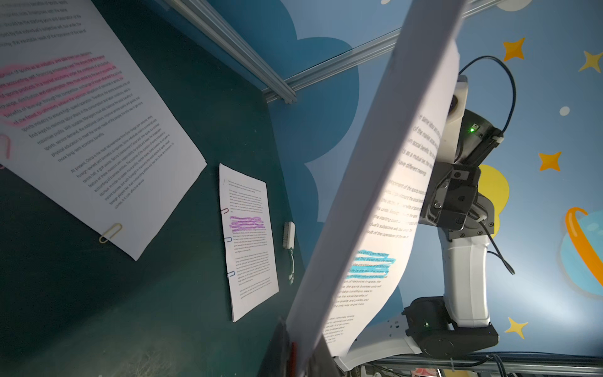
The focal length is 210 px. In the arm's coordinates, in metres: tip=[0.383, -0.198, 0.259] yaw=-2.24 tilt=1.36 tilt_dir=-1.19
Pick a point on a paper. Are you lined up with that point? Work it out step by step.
Paper: pixel (103, 150)
Where the gripper would land if it went straight down: (30, 333)
Error right in the image: about -0.021 m, after correcting for the viewing angle (in raw pixels, the point is right of the landing spot)
Error up in the image: about 0.176 m
Image right, in the arm's axes = (cos(yaw), sin(yaw)) = (cos(-2.24), sin(-2.24)) = (-0.620, -0.784)
Image up, in the arm's axes = (-sin(yaw), cos(yaw)) = (0.784, -0.620)
Move = error right * image right + error up * image up = -0.021 * (-0.620, -0.784) + 0.176 * (0.784, -0.620) = (0.151, -0.093) m
New position = tip + move = (0.383, -0.198) + (0.151, -0.093) = (0.534, -0.291) m
Length of the move = sqrt(0.151^2 + (-0.093)^2) = 0.177 m
Lined up (within 0.02 m)? 0.177 >= 0.02, so no
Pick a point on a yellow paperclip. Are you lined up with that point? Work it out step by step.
Yellow paperclip: pixel (116, 224)
Where the gripper would land if it went straight down: (30, 333)
Error right in the image: about 0.024 m
Error up in the image: about 0.105 m
Image right, in the arm's axes = (cos(yaw), sin(yaw)) = (cos(-2.24), sin(-2.24)) = (-0.620, -0.784)
Image up, in the arm's axes = (-sin(yaw), cos(yaw)) = (0.784, -0.620)
Move = error right * image right + error up * image up = 0.024 * (-0.620, -0.784) + 0.105 * (0.784, -0.620) = (0.067, -0.084) m
New position = tip + move = (0.383, -0.198) + (0.067, -0.084) = (0.450, -0.282) m
Length of the move = sqrt(0.067^2 + (-0.084)^2) = 0.107 m
Lined up (within 0.02 m)? 0.107 >= 0.02, so no
